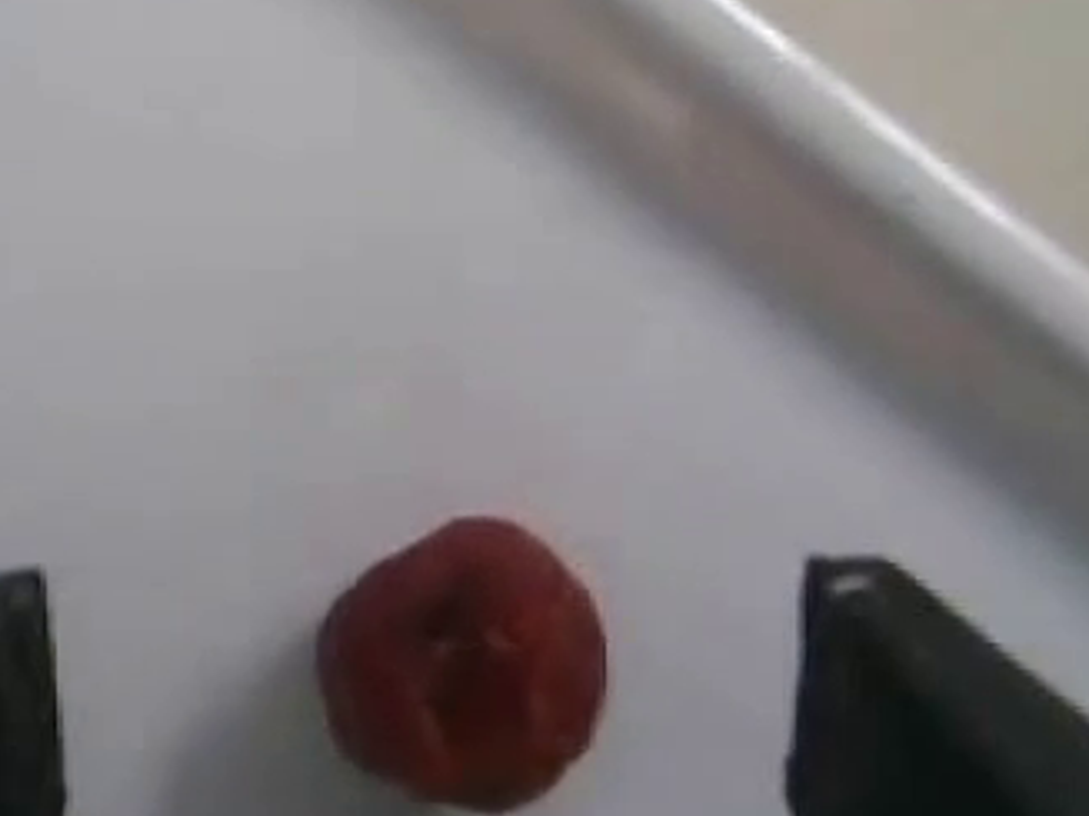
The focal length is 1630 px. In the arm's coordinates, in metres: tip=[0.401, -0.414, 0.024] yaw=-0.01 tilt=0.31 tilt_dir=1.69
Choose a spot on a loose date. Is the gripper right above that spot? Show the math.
Loose date: at (464, 661)
Spot straight below the gripper: (433, 619)
Gap right in the picture ~ 0.002 m
Gap up in the picture ~ -0.003 m
Picture right, in the arm's axes = (cos(yaw), sin(yaw)) = (cos(-0.01), sin(-0.01)) = (1.000, -0.010)
Picture up, in the arm's axes = (-sin(yaw), cos(yaw)) = (0.010, 1.000)
Move = gap right * picture right + gap up * picture up = 0.002 * (1.000, -0.010) + (-0.003) * (0.010, 1.000) = (0.002, -0.003) m
Target = tip + move = (0.401, -0.414) + (0.002, -0.003) = (0.403, -0.417) m
Distance to move = sqrt(0.002**2 + (-0.003)**2) = 0.004 m
Lined up (within 0.02 m)? 0.004 < 0.02, so yes
